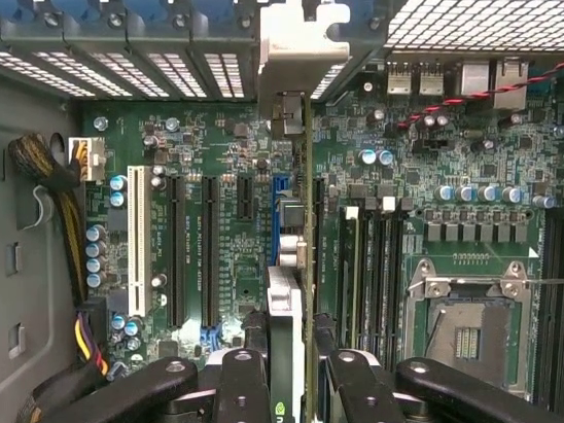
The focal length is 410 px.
What is the depth value of point (32, 254)? I need it in millimeters.
approximately 194 mm

Checking: how far is the gpu from my camera right now? I need it in millimeters.
approximately 132 mm

